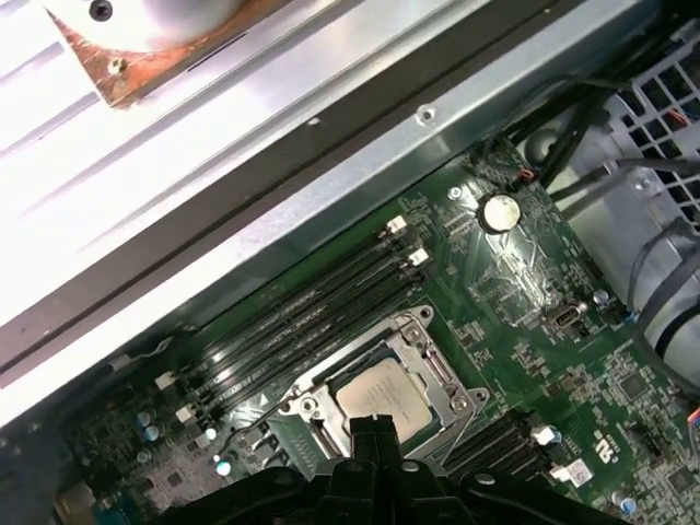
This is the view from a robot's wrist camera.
the cpu @ (382,401) camera distance = 234 mm
depth to the socket @ (421,362) = 235 mm
pixel (21,492) camera distance = 175 mm
depth at pixel (174,80) = 271 mm
